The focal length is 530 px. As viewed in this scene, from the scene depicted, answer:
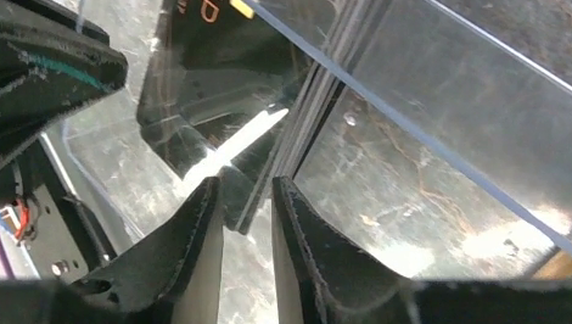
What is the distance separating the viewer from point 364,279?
0.08 metres

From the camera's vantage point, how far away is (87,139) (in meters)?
0.30

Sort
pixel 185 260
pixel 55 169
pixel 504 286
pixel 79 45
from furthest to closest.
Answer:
pixel 55 169
pixel 79 45
pixel 185 260
pixel 504 286

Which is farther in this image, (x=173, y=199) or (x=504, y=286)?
(x=173, y=199)

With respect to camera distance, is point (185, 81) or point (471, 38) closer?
point (471, 38)

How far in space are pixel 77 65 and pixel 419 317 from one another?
133mm

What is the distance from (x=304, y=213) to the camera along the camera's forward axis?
0.11 meters

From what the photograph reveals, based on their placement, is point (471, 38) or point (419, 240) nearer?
point (471, 38)

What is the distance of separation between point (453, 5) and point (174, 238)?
3.86 inches

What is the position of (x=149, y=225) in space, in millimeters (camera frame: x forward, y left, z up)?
(286, 75, -35)

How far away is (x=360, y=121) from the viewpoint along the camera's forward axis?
0.570 ft

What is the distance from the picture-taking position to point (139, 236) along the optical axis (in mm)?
297

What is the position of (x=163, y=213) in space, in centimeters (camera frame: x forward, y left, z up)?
(27.3, 6.4, -2.7)

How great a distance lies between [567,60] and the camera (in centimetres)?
13.1

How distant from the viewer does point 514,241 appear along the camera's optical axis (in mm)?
156

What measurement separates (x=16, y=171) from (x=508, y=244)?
0.29m

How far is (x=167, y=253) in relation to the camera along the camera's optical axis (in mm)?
90

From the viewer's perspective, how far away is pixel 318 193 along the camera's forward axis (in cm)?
19.7

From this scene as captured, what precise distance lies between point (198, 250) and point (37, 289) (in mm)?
60

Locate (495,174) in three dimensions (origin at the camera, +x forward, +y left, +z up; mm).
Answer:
(152, -59, -3)

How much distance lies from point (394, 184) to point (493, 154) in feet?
0.11

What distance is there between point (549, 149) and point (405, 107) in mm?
40

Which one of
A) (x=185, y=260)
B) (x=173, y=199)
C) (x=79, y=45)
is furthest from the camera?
(x=173, y=199)
